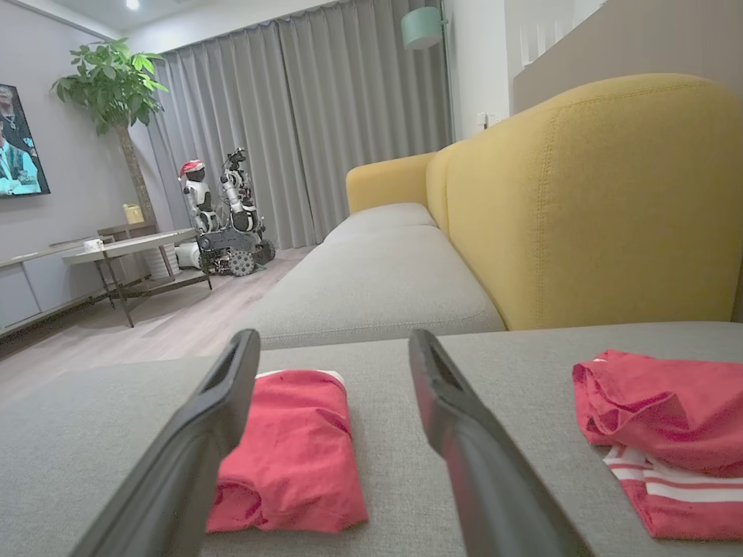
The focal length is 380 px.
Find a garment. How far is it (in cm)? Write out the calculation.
Location: (4, 169)
Endpoints: (3, 145), (7, 194)
Apparent span = sqrt((7 - 3)^2 + (194 - 145)^2) = 49 px
Physical span ≈ 31.7 cm
Distance = focal length * physical span / apparent span = 380 * 31.7 / 49 = 245.8 cm
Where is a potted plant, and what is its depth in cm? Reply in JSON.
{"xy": [110, 87], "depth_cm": 298.0}
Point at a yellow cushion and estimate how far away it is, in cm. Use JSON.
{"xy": [598, 186], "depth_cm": 52.7}
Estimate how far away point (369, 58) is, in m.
3.344
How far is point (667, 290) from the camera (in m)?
0.554
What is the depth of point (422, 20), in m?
2.774
